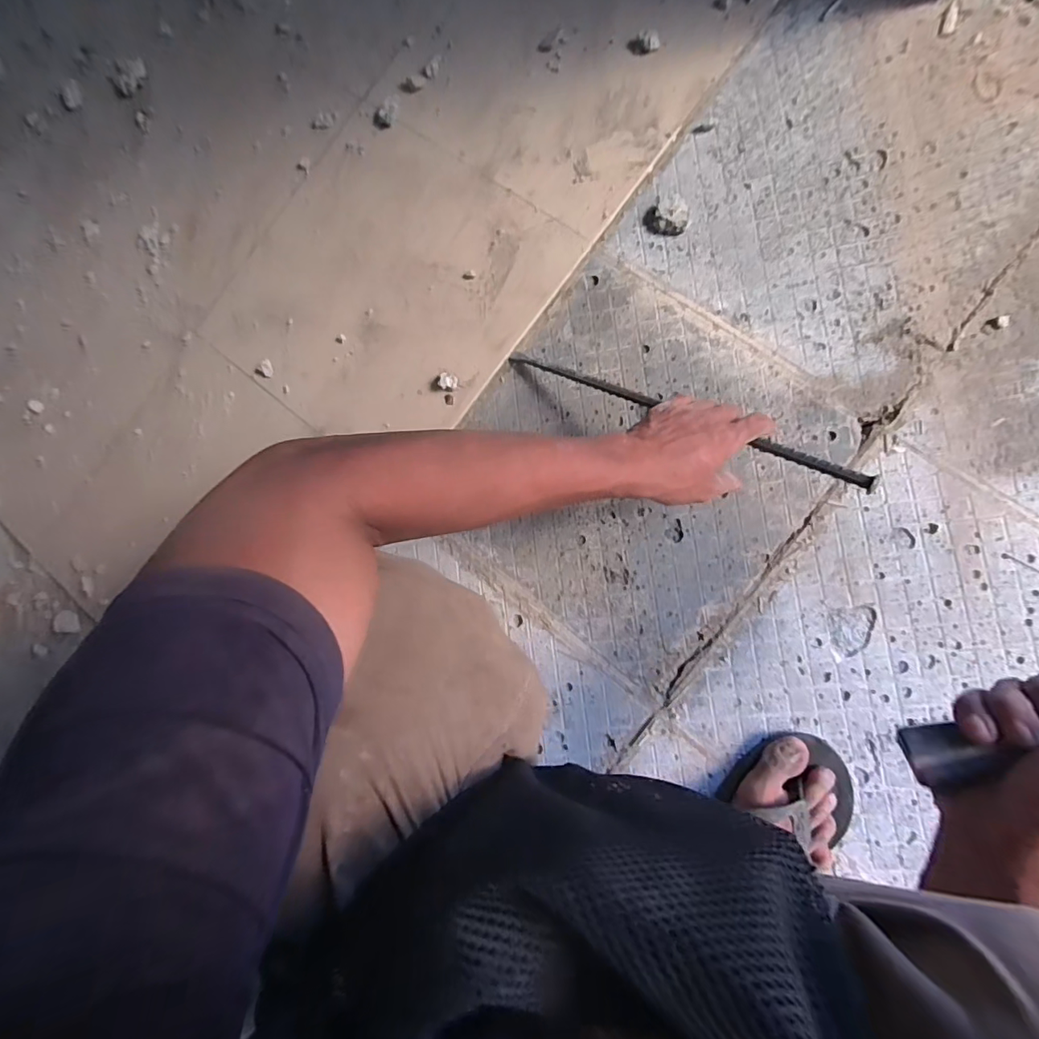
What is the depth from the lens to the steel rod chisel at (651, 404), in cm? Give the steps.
Opposite edges: (511, 357), (877, 485)
Real span parallel to the image plane: about 39.2 cm
Span in pixels = sqrt((877 - 511)^2 + (485 - 357)^2) = 388 px
Focal length: about 490 px
Depth = focal length * real span / span in pixels = 490 * 39.2 / 388 = 49.5 cm
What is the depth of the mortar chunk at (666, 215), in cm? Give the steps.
Opposite edges: (642, 217), (689, 217)
Real span parallel to the image plane: about 5.6 cm
Span in pixels = 689 - 642 = 47 px
Depth = focal length * real span / span in pixels = 490 * 5.6 / 47 = 58.4 cm
